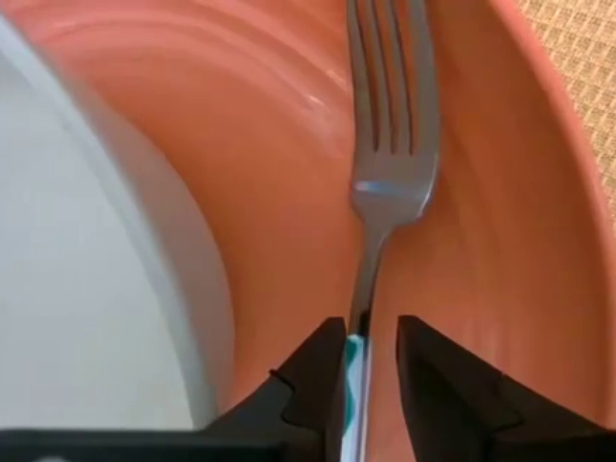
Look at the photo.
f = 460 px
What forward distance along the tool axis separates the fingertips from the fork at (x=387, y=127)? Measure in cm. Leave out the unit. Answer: 1.5
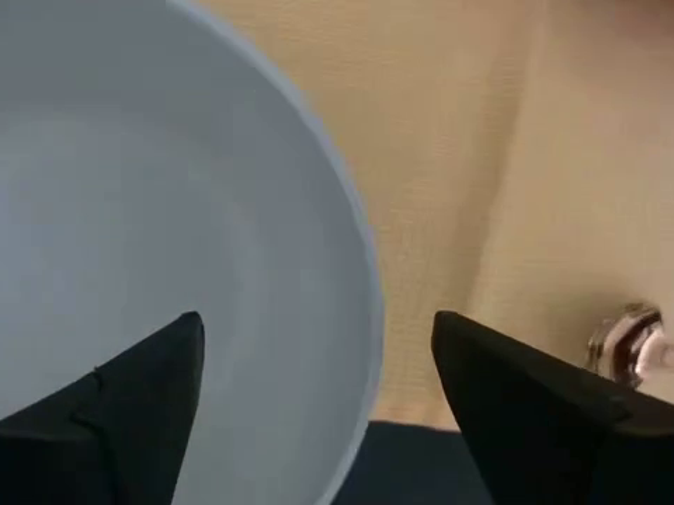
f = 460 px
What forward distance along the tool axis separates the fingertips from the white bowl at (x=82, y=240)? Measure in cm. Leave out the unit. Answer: 5.7
